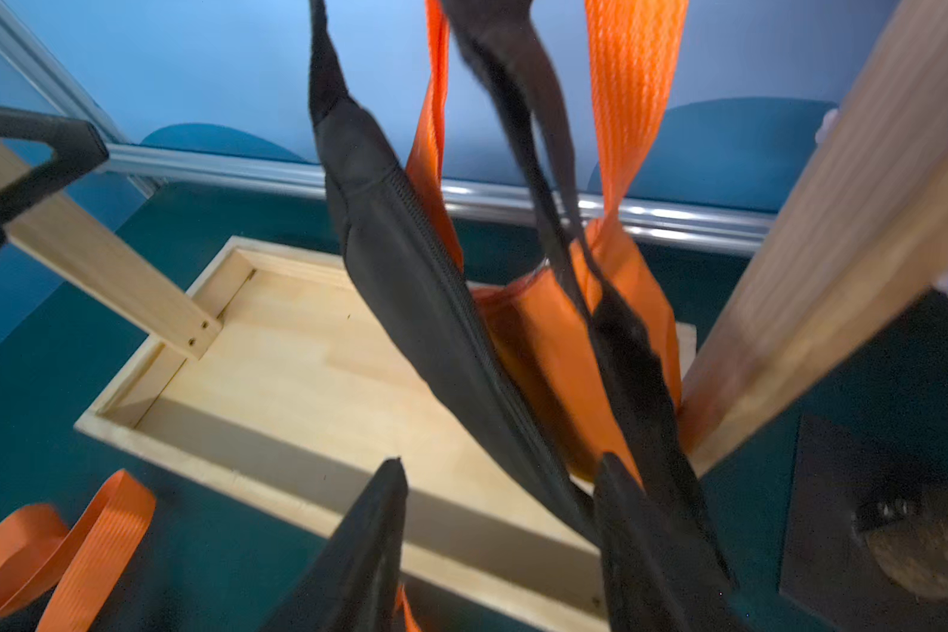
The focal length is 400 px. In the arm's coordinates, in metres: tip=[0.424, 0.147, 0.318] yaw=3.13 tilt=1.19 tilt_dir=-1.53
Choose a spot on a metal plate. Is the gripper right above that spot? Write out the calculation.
Metal plate: pixel (832, 581)
Spot straight below the gripper: (538, 590)
Gap right in the image ≈ 0.221 m
Gap up in the image ≈ 0.010 m
Image right, in the arm's axes = (cos(yaw), sin(yaw)) = (cos(3.13), sin(3.13)) = (-1.000, 0.012)
Image up, in the arm's axes = (-sin(yaw), cos(yaw)) = (-0.012, -1.000)
Move = gap right × image right + gap up × image up = 0.221 × (-1.000, 0.012) + 0.010 × (-0.012, -1.000) = (-0.221, -0.007) m
Goal = tip + move = (0.424, 0.147) + (-0.221, -0.007) = (0.203, 0.140) m
Distance to move = √((-0.221)² + (-0.007)²) = 0.221 m
Lined up (within 0.02 m)? 0.221 ≥ 0.02, so no
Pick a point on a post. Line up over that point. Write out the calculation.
Post: pixel (939, 153)
Spot straight below the gripper: (538, 590)
Gap right in the image ≈ 0.092 m
Gap up in the image ≈ 0.045 m
Image right, in the arm's axes = (cos(yaw), sin(yaw)) = (cos(3.13), sin(3.13)) = (-1.000, 0.012)
Image up, in the arm's axes = (-sin(yaw), cos(yaw)) = (-0.012, -1.000)
Move = gap right × image right + gap up × image up = 0.092 × (-1.000, 0.012) + 0.045 × (-0.012, -1.000) = (-0.093, -0.044) m
Goal = tip + move = (0.424, 0.147) + (-0.093, -0.044) = (0.331, 0.103) m
Distance to move = √((-0.093)² + (-0.044)²) = 0.103 m
Lined up before the move (within 0.02 m)? 0.103 ≥ 0.02, so no
